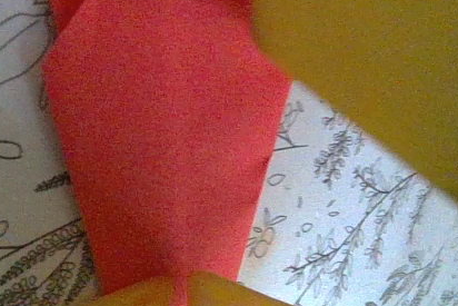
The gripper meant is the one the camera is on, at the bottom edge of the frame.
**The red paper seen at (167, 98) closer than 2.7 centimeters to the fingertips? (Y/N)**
N.

